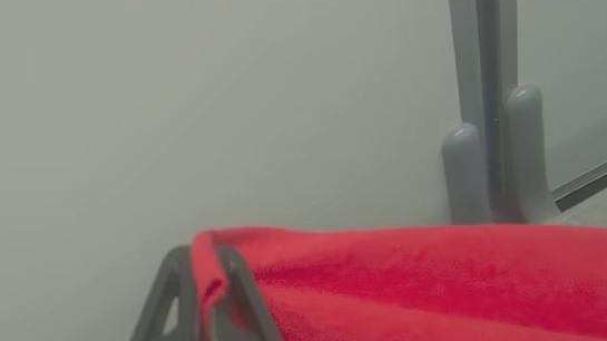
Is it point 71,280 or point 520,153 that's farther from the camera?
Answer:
Point 520,153.
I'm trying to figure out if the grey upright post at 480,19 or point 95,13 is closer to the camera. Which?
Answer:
Point 95,13.
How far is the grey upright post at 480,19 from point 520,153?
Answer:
0.144 m.
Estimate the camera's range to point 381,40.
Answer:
0.463 m.
